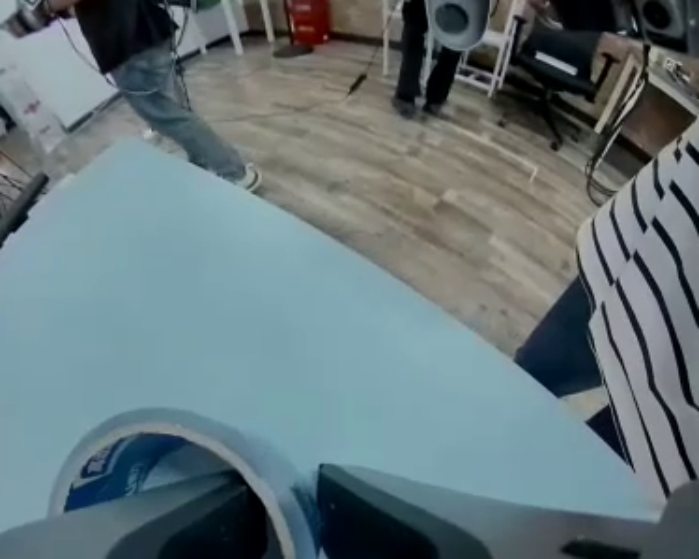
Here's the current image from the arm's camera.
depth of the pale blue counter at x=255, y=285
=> 150 millimetres
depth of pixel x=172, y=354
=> 126 millimetres
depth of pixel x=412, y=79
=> 1603 millimetres
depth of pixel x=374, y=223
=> 1248 millimetres
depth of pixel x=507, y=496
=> 98 millimetres
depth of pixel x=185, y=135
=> 993 millimetres
